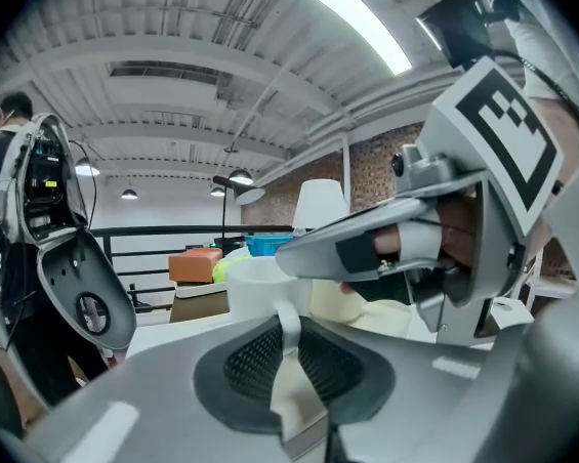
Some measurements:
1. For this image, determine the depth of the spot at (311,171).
About 314.2 cm from the camera.
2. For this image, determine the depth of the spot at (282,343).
About 9.2 cm from the camera.
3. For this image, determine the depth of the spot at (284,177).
About 392.1 cm from the camera.
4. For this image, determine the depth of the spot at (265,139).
About 330.3 cm from the camera.
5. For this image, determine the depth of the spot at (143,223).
About 357.5 cm from the camera.
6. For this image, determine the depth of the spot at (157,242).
About 362.0 cm from the camera.
